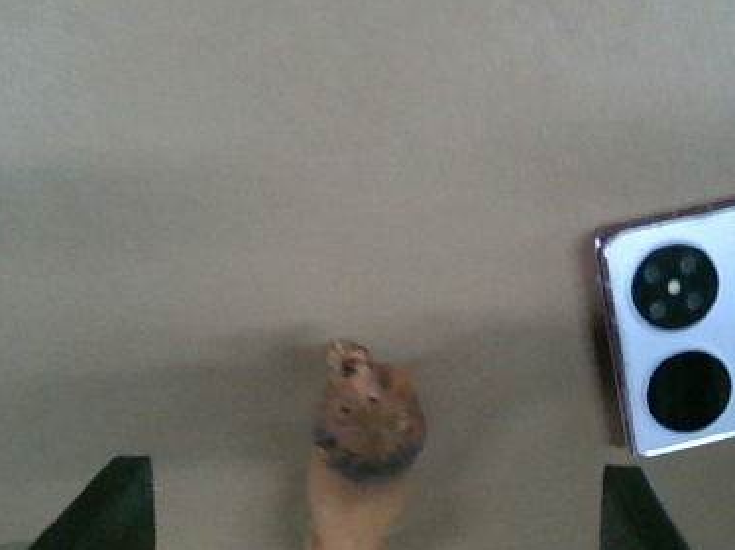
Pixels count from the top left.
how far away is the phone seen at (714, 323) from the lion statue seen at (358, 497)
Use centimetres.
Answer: 13.6
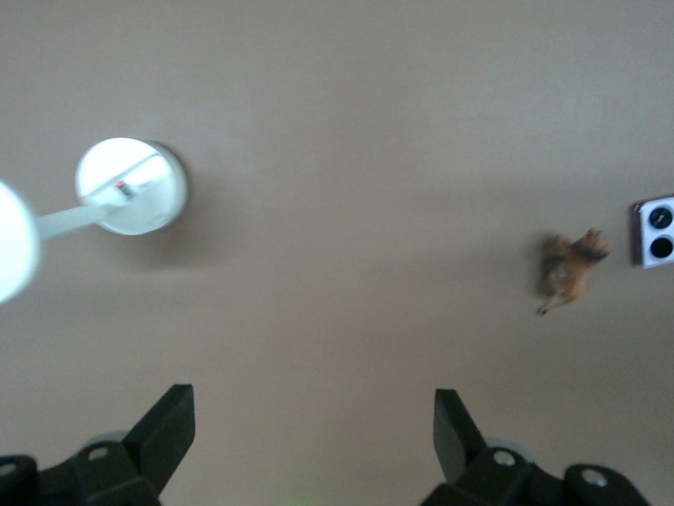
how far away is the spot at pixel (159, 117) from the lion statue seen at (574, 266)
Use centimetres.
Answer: 54.8
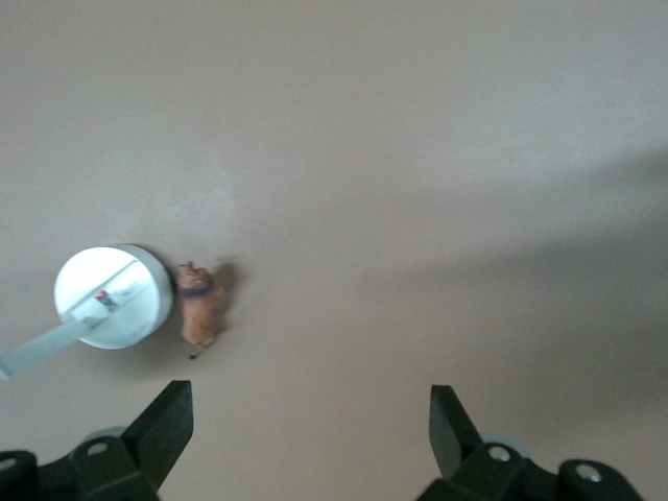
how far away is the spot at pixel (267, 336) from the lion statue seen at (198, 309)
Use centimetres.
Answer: 9.7
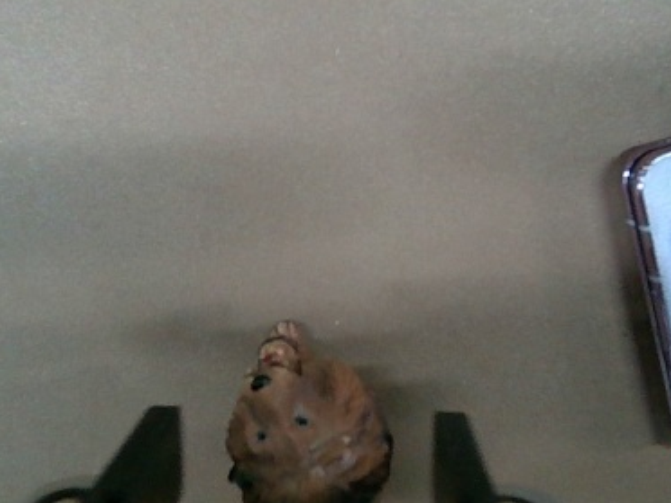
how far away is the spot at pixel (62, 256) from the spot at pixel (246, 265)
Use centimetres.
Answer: 5.1
